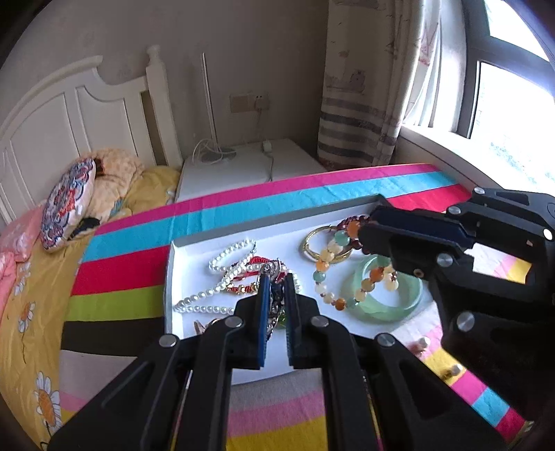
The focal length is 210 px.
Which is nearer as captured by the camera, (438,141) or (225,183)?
(438,141)

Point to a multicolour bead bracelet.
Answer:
(333, 271)

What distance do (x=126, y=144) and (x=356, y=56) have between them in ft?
3.283

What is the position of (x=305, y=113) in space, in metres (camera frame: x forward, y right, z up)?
(0.944, 0.142, 0.566)

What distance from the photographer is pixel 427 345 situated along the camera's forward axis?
0.470 ft

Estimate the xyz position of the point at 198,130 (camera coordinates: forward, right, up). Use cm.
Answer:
(85.0, -35.3, 44.1)

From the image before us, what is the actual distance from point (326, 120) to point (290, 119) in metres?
0.277

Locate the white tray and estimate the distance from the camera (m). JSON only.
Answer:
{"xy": [180, 243], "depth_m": 0.238}

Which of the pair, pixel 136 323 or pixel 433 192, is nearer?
pixel 136 323

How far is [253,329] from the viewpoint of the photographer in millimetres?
77

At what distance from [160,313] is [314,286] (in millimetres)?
169

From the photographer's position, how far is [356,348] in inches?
2.66

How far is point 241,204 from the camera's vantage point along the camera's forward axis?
0.334 meters

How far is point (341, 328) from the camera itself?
74 mm

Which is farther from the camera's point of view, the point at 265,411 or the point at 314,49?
the point at 314,49

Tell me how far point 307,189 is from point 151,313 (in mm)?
299

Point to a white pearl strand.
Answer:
(222, 281)

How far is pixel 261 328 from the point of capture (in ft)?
0.253

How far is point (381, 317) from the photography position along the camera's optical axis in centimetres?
17.1

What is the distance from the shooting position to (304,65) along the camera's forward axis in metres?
0.778
